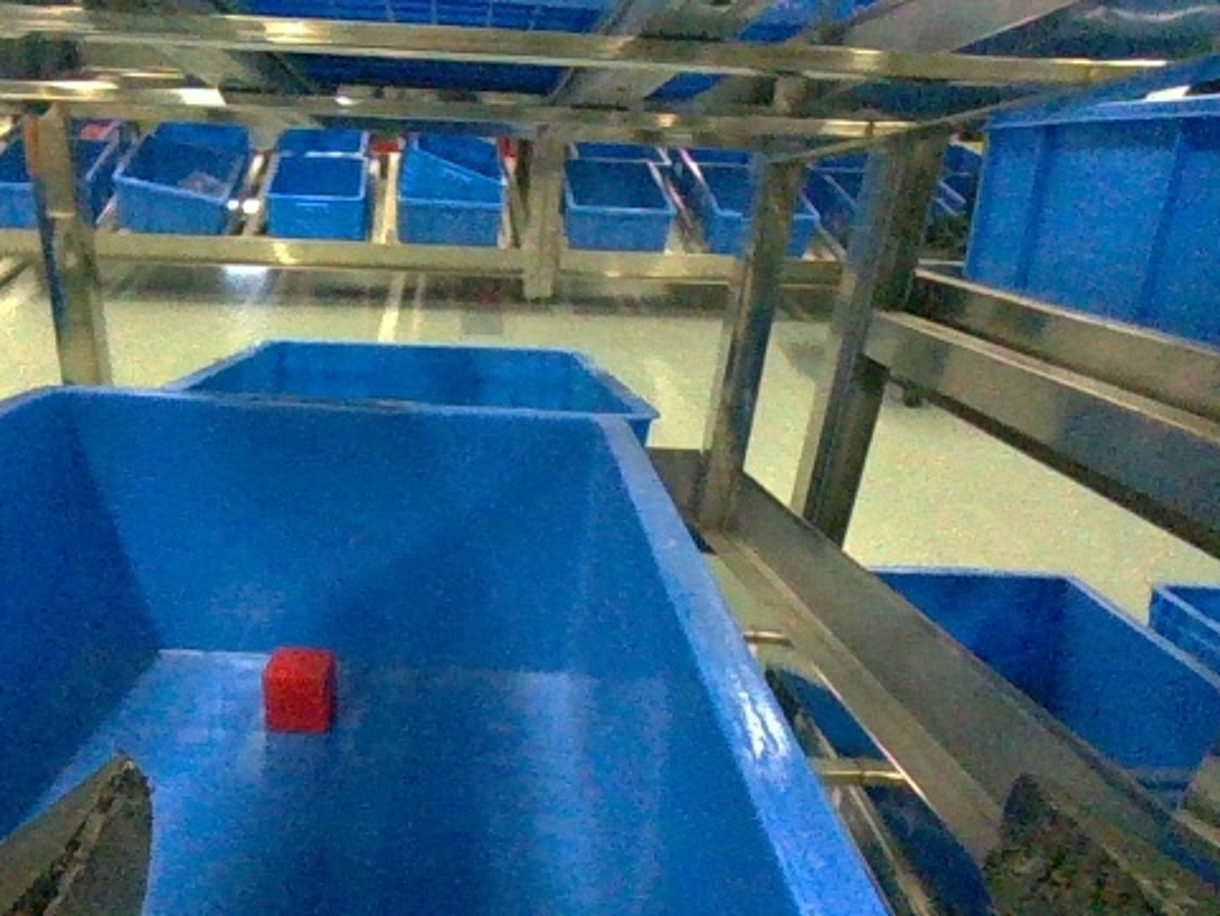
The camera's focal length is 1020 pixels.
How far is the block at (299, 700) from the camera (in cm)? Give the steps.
True size ≈ 4.8 cm
Edge pixels: (299, 648), (299, 734)
Size in the image = 734 - 648 = 86 px
Distance from the camera = focal length * true size / size in the image = 1020 * 4.8 / 86 = 56.9 cm
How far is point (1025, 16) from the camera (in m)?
0.490
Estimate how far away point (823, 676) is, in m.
0.744
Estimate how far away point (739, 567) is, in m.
0.950
